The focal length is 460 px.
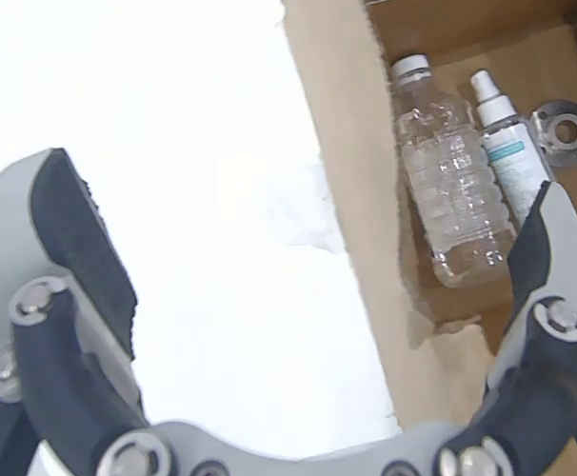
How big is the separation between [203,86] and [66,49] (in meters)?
0.159

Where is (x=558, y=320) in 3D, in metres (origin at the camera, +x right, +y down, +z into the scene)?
(0.049, 0.015, 0.083)

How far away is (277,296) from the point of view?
0.429 meters

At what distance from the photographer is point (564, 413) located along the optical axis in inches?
2.80

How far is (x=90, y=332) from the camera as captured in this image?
8.5 cm

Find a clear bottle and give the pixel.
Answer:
[452,188]

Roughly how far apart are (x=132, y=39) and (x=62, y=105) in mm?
100

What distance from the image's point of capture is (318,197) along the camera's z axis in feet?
1.354

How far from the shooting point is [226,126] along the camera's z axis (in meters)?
0.424

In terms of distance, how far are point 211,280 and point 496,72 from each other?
317 mm

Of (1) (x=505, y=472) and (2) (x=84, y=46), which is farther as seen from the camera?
(2) (x=84, y=46)

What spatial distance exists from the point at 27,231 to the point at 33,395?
3.0 centimetres

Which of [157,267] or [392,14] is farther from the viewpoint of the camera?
[157,267]

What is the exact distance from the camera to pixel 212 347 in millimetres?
445

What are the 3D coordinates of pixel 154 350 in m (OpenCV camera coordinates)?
(-0.127, 0.106, 0.457)

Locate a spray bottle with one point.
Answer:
(503, 141)

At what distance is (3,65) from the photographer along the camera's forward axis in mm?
468

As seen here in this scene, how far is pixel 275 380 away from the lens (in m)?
0.435

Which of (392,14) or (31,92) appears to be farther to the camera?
(31,92)

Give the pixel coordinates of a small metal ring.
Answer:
[565, 133]
